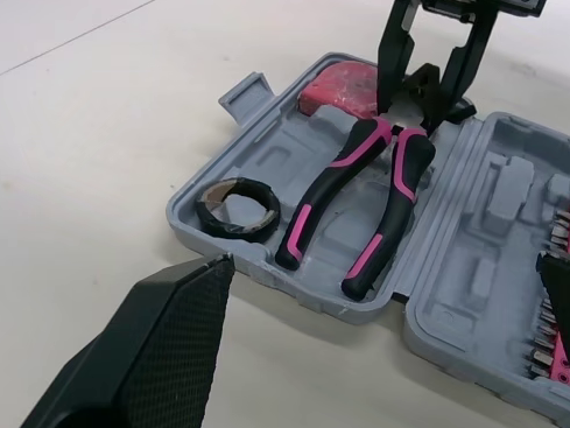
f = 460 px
> If a pan meant to centre the grey plastic tool case at x=497, y=182 went the wrong way, which edge of the view would the grey plastic tool case at x=497, y=182 drift toward, right or left?
right
> Should a person facing the camera turn left to look at the grey plastic tool case at x=497, y=182?
yes
